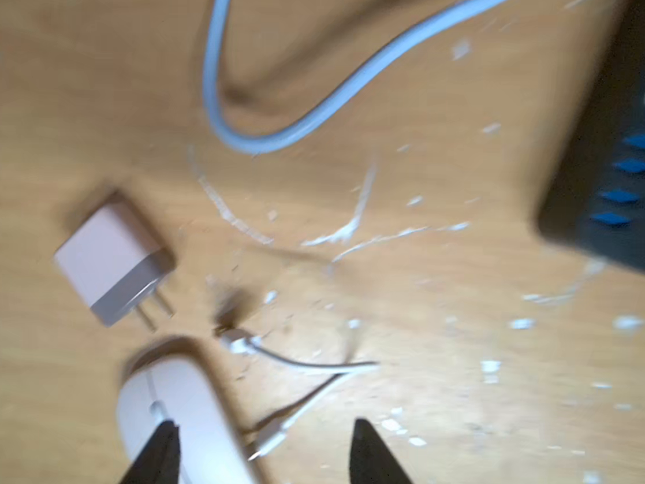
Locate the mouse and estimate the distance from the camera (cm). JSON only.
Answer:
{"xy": [198, 454], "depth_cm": 19.7}

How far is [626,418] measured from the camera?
0.228 meters

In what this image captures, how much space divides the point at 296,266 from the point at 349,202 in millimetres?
41

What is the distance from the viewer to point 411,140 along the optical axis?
0.197 m

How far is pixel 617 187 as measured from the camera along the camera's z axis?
175 millimetres

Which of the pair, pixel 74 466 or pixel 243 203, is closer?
pixel 243 203

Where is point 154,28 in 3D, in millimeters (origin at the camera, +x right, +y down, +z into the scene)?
(-84, -101, 179)

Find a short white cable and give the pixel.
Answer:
(312, 367)

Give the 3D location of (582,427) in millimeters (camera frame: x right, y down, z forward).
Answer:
(128, 87, 228)

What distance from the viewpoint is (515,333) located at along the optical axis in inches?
8.57

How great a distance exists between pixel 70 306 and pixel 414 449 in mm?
203

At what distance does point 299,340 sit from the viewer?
212 mm

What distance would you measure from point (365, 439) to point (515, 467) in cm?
17.7

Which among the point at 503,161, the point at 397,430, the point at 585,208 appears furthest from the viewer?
the point at 397,430

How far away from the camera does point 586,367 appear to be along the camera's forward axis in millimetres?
223

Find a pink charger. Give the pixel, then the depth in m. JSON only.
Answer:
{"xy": [115, 263], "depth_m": 0.173}

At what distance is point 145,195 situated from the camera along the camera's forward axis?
7.62 inches

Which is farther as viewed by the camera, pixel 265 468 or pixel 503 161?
pixel 265 468

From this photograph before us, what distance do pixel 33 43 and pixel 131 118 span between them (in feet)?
0.212

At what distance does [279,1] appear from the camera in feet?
0.596
